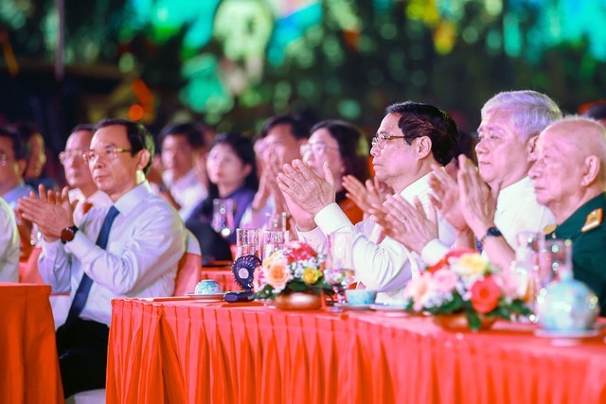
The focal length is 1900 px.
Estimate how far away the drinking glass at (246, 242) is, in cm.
693.9
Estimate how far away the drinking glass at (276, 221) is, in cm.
1023.6
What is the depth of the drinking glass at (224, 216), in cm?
1171.4
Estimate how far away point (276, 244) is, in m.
6.773
